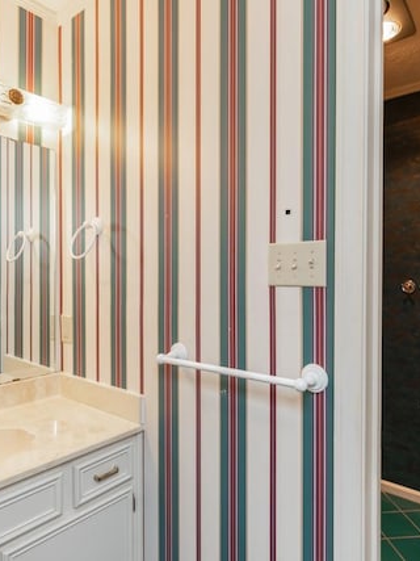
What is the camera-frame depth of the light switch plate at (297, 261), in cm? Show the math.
Edge pixels: (267, 263), (326, 263)
Physical span across the view ≈ 14.8 cm
Span in the image = 326 - 267 = 59 px
Focal length ≈ 420 px
Depth = focal length * physical span / span in the image = 420 * 14.8 / 59 = 105.4 cm
